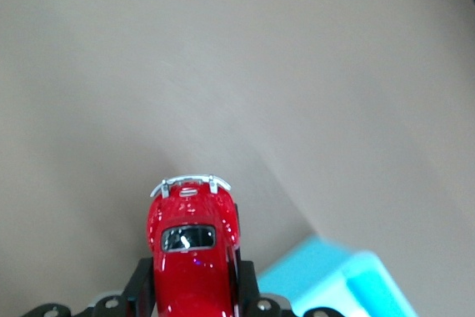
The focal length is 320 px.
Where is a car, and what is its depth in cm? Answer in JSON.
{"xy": [192, 221], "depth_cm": 14.6}
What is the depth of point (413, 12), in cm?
35.2
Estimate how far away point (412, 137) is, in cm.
35.7
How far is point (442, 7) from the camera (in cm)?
35.5
